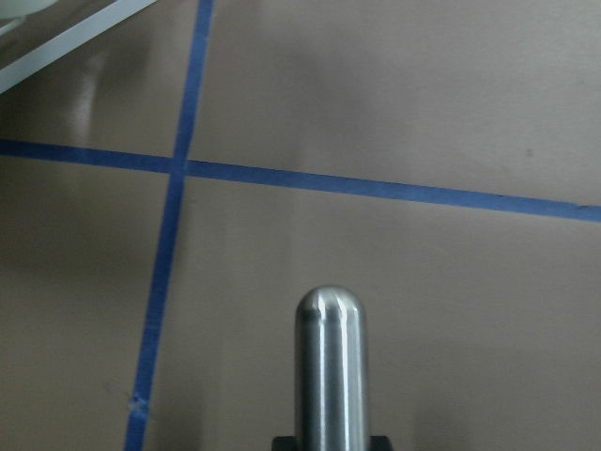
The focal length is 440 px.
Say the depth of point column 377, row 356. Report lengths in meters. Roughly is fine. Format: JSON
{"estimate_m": 0.24}
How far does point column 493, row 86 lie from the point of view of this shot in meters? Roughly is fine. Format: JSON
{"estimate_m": 0.27}
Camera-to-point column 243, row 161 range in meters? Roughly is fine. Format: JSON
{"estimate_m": 0.26}
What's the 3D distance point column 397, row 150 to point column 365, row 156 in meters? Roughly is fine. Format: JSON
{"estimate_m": 0.02}
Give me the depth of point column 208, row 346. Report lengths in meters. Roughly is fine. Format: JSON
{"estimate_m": 0.24}
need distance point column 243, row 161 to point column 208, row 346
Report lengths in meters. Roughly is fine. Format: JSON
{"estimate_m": 0.11}
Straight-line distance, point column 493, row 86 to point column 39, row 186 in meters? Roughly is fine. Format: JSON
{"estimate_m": 0.28}
